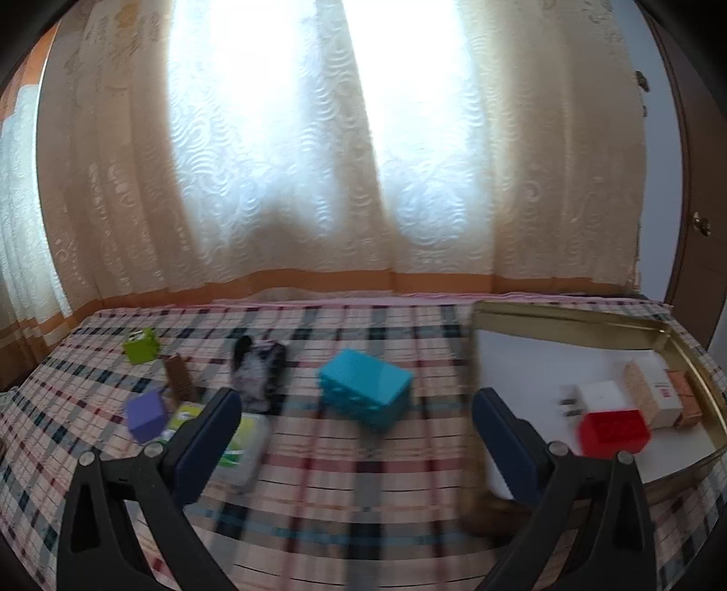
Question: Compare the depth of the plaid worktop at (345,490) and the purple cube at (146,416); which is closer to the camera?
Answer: plaid worktop

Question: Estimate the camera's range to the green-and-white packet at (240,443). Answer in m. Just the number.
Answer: 0.155

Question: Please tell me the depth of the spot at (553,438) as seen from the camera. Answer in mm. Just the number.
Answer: 150

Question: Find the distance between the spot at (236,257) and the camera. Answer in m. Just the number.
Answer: 0.374

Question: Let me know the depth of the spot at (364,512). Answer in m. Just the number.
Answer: 0.135

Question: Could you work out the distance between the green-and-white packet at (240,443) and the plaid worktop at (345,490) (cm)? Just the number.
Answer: 7.3

